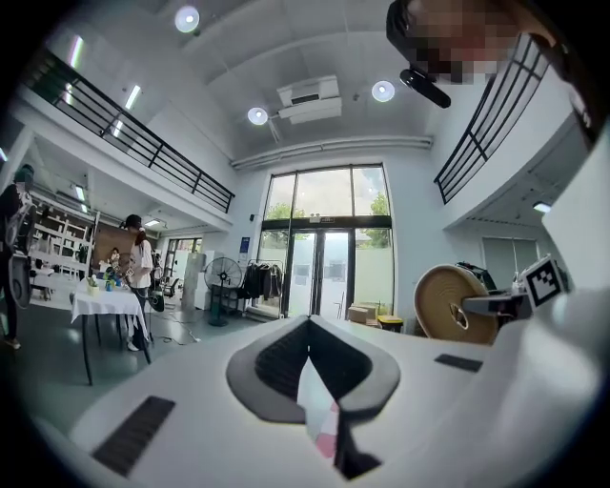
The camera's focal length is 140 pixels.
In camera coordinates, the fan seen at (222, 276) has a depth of 2.74 metres.
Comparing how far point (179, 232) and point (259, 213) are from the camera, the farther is point (179, 232).
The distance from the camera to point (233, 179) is 4.63 metres.
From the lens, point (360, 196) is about 3.63 metres away.
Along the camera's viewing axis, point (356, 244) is 3.39 metres out.
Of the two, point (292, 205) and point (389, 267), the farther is point (292, 205).
